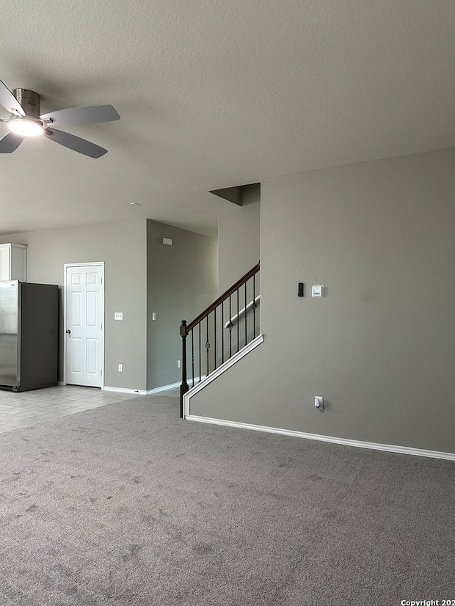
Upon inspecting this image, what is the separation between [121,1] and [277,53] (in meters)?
0.84

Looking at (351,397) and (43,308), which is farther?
(43,308)

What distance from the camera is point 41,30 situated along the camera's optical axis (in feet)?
7.10

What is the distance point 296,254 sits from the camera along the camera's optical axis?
4.40 meters

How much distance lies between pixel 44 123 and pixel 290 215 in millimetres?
2476

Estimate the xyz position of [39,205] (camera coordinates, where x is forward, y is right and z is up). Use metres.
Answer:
(5.69, -2.45, 1.28)

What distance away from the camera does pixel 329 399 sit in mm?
4189

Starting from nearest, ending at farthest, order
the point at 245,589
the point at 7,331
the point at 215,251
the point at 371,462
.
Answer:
the point at 245,589, the point at 371,462, the point at 7,331, the point at 215,251

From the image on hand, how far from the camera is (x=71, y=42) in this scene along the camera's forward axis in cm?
226

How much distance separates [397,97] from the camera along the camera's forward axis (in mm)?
2822

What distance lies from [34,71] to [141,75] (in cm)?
61

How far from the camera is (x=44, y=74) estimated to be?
2.56 meters

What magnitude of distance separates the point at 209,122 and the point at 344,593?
2996 mm

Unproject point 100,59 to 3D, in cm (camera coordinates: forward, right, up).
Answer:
(240, -70, 134)

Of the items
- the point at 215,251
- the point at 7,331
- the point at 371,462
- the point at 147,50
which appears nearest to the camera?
the point at 147,50

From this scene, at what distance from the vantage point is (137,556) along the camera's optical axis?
87.5 inches

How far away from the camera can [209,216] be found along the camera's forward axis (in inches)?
254

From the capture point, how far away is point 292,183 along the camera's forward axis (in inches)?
174

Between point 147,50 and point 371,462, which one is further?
point 371,462

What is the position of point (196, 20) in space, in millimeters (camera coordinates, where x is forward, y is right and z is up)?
(2093, -150, 1357)

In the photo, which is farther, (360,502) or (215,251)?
(215,251)

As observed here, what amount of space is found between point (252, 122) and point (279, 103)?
334mm

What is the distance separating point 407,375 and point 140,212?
4.14 metres
